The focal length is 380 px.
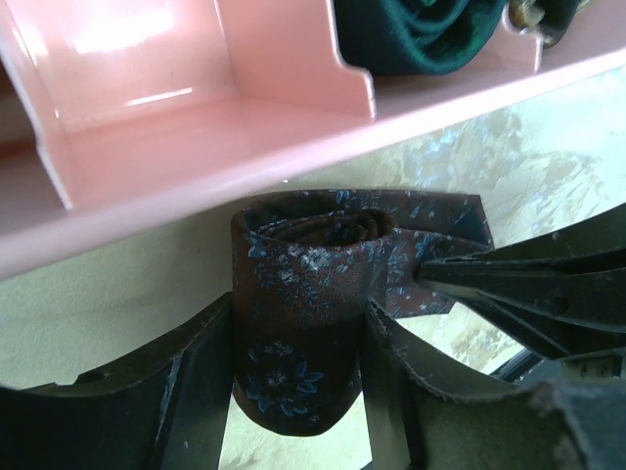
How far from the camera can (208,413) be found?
99mm

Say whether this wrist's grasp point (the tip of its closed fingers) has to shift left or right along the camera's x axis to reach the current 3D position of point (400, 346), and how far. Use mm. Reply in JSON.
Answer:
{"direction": "right", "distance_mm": 28}

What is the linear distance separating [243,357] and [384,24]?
103 mm

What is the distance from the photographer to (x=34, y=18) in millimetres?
103

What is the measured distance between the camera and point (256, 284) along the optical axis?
113 millimetres

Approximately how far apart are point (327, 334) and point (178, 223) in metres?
0.072

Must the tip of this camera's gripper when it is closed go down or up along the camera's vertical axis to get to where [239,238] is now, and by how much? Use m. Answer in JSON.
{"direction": "up", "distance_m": 0.024}

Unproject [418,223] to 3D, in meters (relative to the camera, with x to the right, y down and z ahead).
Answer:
(0.054, -0.008, 0.208)

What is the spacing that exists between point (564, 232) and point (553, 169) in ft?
0.476

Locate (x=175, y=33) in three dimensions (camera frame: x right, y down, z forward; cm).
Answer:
(-4.7, -6.6, 12.2)

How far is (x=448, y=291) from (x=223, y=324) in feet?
0.433

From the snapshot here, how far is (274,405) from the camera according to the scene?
12.3cm

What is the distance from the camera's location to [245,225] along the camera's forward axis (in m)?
0.124

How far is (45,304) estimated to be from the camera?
0.129 metres

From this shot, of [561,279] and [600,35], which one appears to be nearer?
[600,35]

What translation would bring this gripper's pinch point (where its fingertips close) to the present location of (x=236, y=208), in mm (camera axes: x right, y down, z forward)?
(-26, -37, 8)

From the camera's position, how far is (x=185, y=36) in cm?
12.4

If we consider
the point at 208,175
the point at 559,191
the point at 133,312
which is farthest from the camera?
the point at 559,191

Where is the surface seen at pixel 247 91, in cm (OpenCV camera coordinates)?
(-2.5, -5.0, 13.1)

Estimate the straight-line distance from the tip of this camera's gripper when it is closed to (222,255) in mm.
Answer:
38

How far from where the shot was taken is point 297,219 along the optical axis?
15.2 centimetres

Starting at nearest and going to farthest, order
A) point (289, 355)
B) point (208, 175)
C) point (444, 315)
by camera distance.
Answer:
point (208, 175) → point (289, 355) → point (444, 315)

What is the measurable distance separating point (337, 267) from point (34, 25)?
107 millimetres

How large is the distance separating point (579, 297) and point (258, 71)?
0.138m

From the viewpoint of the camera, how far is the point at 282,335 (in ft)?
0.378

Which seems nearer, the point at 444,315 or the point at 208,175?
the point at 208,175

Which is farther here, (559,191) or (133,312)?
(559,191)
